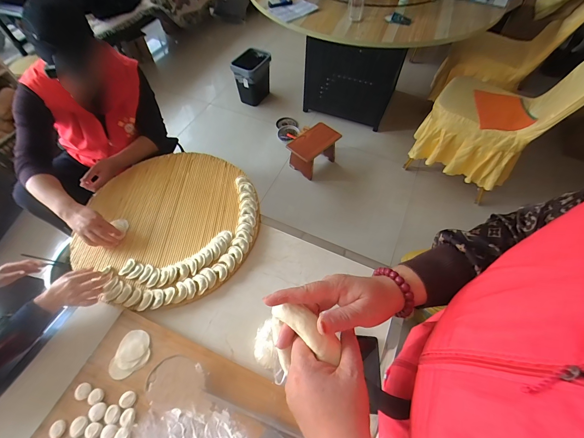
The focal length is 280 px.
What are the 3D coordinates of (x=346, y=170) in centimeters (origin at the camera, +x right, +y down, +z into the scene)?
(34.0, -30.1, 174.8)

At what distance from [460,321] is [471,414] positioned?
7.7cm

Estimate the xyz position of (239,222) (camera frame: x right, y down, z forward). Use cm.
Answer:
(-16.6, 1.0, 88.8)

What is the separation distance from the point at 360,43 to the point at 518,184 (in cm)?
131.7

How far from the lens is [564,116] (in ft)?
3.709

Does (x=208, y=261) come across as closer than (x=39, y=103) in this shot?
Yes

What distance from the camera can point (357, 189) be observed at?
5.628 feet

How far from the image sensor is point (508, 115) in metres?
1.341

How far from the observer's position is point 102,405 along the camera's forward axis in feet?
2.082

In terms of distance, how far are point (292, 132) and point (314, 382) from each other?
5.949 ft

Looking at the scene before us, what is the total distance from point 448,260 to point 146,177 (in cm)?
98.1

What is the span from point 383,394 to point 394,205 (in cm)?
147.1

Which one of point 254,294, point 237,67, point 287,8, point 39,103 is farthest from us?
point 237,67

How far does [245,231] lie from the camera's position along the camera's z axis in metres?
0.866

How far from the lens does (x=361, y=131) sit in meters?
1.863

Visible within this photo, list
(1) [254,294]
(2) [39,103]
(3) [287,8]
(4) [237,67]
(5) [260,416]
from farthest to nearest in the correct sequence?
(4) [237,67] → (3) [287,8] → (2) [39,103] → (1) [254,294] → (5) [260,416]

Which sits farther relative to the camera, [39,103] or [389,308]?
[39,103]

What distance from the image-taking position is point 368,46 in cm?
123.5

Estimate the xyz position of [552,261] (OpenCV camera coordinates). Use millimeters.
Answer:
(202, 33, 218)

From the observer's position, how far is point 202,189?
3.217 feet

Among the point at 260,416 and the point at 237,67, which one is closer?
the point at 260,416

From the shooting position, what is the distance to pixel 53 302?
27.03 inches

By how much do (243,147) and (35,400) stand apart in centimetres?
145.8
